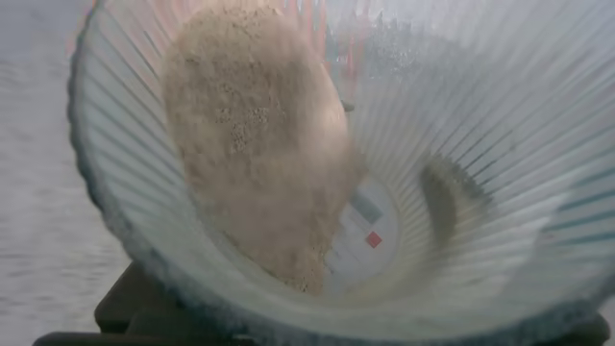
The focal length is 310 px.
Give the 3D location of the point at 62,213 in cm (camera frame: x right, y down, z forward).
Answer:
(-15.3, 2.3, 19.4)

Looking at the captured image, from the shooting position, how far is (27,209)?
18.8 cm

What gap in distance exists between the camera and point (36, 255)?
0.18 meters

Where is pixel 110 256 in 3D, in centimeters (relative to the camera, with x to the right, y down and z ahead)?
(-12.4, 5.1, 19.8)

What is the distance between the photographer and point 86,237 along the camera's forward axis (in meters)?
0.20

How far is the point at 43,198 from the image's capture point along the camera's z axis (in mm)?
193

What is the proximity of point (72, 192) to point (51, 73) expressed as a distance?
0.09 meters

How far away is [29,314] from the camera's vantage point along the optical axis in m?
0.18

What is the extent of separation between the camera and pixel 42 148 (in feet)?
0.66

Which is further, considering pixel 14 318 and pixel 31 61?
pixel 31 61

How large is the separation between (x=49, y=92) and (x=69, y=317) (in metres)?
0.15

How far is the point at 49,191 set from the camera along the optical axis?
19.5 centimetres

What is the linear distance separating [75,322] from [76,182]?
0.282 feet

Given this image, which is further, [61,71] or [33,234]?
[61,71]

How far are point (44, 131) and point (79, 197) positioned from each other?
0.05 metres

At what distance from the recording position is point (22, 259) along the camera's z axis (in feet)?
0.59

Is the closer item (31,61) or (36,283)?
(36,283)

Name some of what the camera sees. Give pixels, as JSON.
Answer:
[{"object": "tilted cup", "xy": [404, 192]}]
